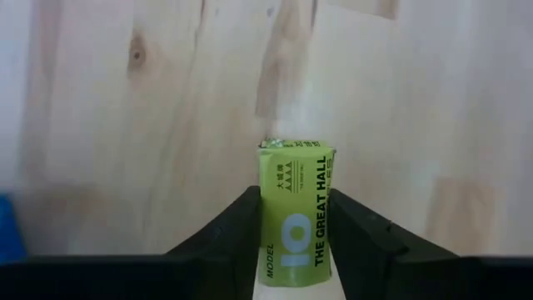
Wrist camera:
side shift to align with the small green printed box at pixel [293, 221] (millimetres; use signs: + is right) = -1
